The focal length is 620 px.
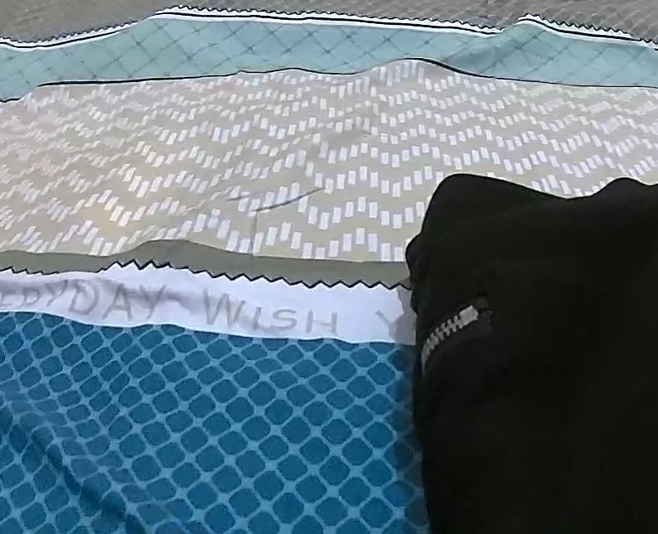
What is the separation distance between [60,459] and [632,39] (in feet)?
1.90

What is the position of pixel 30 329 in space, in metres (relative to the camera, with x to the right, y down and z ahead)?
(-0.140, 0.023, 0.266)

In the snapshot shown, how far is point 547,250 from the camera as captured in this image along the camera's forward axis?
197 millimetres

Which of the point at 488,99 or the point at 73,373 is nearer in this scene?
the point at 73,373

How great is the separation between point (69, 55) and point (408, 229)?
0.41 m

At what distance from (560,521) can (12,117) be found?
536 millimetres

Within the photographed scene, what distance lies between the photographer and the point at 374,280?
0.964ft

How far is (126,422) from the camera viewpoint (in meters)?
0.23

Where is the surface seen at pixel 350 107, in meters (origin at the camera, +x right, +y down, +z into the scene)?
(0.015, -0.119, 0.446)

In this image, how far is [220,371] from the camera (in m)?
0.25

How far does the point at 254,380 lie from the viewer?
9.59 inches

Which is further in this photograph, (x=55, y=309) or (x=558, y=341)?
(x=55, y=309)

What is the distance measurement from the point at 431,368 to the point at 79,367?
0.16 meters

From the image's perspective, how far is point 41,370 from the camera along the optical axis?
0.830 ft

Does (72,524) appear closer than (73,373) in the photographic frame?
Yes

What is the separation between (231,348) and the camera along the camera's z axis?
26.1 centimetres

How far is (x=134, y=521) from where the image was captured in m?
0.19

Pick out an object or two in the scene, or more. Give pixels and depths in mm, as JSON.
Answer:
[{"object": "patterned bedsheet", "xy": [229, 416], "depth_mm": 231}]
